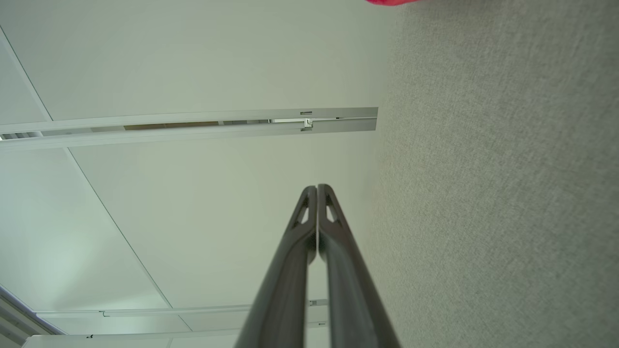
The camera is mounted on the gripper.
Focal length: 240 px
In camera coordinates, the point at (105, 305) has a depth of 126.9 centimetres.
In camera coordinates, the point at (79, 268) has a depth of 108.4 centimetres.
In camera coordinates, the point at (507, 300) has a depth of 15.3 centimetres.
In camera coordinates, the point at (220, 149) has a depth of 77.8 centimetres.
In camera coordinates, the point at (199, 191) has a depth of 86.4 centimetres.
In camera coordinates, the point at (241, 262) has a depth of 108.4 centimetres.
